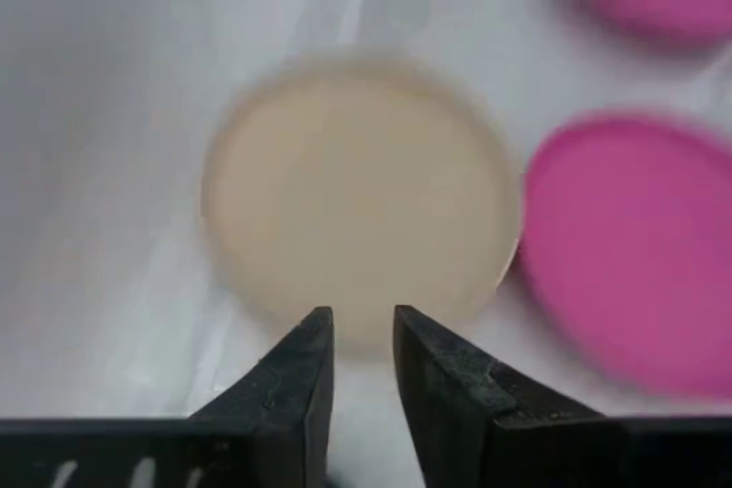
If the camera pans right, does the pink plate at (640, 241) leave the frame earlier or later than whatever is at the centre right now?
later
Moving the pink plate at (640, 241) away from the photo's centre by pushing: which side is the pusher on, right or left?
left
